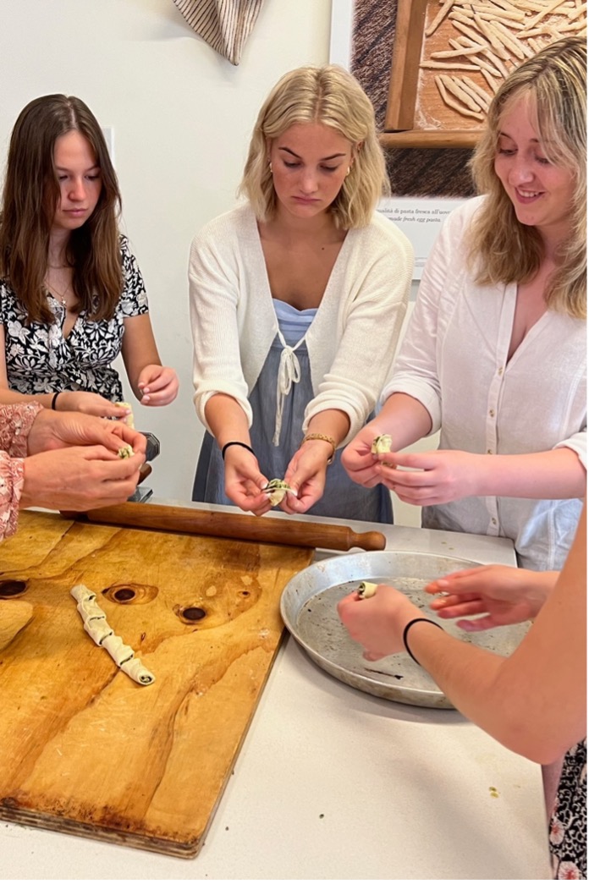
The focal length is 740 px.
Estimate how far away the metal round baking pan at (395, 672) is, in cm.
116.0
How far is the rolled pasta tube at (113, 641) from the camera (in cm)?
108.0
